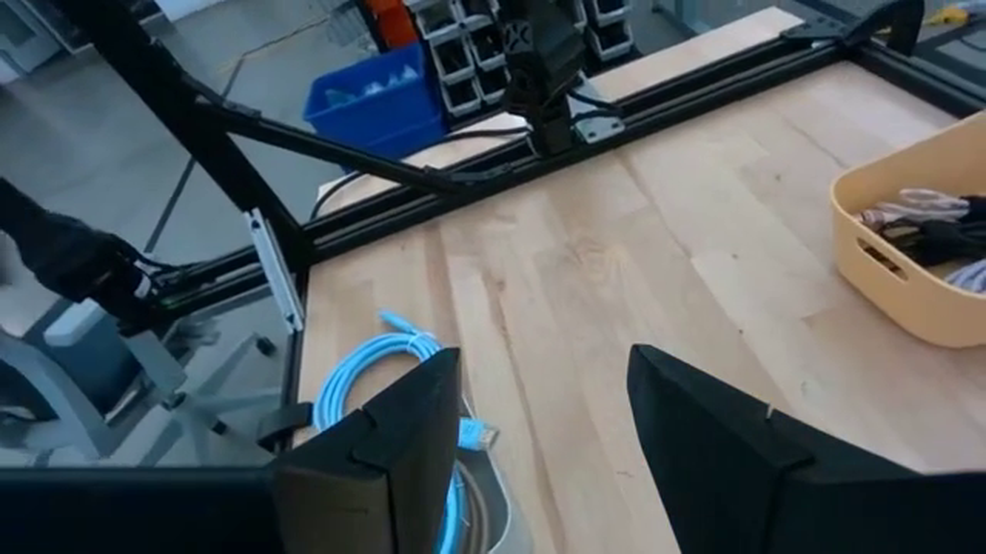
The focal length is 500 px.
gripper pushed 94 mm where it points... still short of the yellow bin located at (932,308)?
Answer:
yep
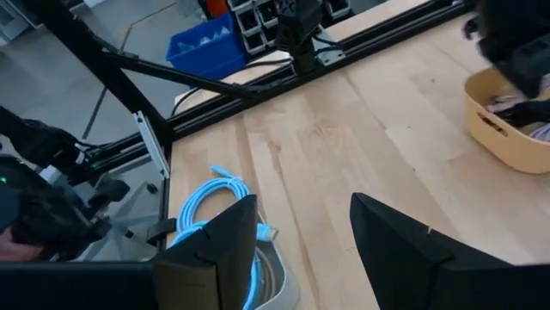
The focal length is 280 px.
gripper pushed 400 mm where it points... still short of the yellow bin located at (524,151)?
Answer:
nope
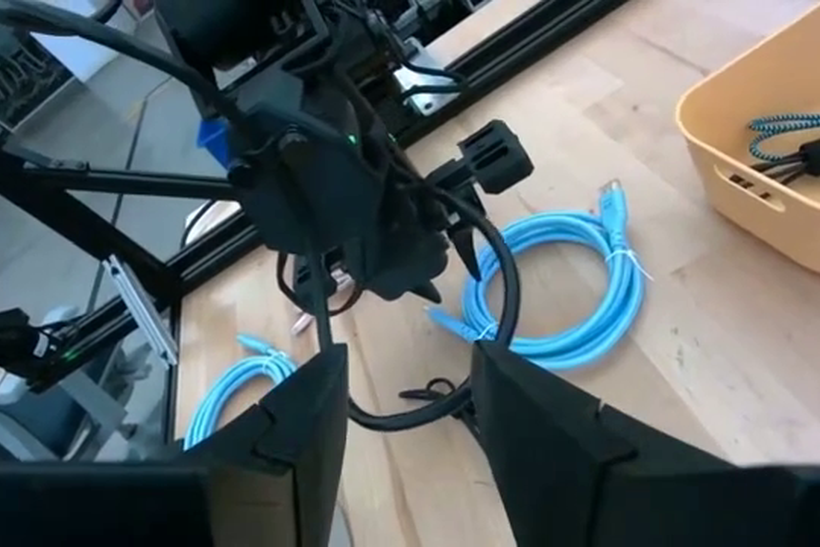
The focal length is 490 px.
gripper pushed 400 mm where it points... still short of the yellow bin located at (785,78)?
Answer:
nope
